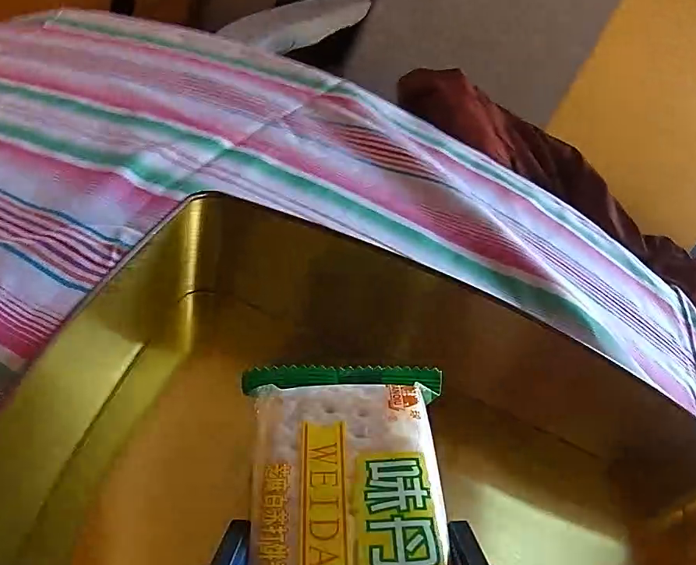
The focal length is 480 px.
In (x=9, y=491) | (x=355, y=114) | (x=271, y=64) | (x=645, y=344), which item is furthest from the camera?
(x=271, y=64)

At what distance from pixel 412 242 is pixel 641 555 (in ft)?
0.636

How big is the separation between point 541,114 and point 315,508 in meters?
0.833

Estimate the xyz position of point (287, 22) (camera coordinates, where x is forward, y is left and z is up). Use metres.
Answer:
(0.542, 0.073, 0.336)

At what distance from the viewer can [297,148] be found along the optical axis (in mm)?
290

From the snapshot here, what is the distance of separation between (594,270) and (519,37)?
1.981 feet

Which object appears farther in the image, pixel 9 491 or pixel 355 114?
pixel 355 114

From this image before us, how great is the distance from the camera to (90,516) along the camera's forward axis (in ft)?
0.393

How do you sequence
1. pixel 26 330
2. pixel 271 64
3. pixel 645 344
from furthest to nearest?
pixel 271 64 > pixel 645 344 > pixel 26 330

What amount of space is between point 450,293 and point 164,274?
0.099 m

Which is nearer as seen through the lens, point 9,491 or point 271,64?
point 9,491

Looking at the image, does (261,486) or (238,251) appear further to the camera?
(238,251)

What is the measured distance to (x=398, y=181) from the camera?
0.291 meters

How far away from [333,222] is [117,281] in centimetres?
13.7

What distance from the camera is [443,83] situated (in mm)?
409

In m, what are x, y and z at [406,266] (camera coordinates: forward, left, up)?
(0.165, -0.020, 0.006)

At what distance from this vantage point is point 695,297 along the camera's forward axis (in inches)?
14.46

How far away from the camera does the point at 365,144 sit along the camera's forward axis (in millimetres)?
310

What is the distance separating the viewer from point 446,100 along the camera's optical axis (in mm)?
407

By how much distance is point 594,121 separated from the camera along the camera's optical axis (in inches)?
29.17

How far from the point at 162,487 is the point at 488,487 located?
11.9 cm

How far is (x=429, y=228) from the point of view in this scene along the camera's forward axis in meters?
0.267

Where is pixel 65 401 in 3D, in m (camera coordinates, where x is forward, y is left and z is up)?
(0.117, 0.081, -0.030)
